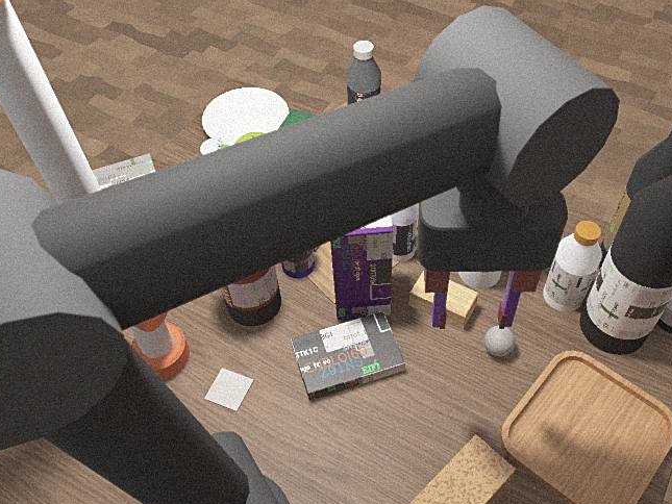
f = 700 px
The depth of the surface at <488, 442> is eighty-four centimetres.
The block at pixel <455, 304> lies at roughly ninety-two centimetres from the camera.
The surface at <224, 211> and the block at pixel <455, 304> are sixty centimetres apart.
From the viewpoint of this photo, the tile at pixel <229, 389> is eighty-nine centimetres away.
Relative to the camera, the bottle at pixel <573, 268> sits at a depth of eighty-seven centimetres.
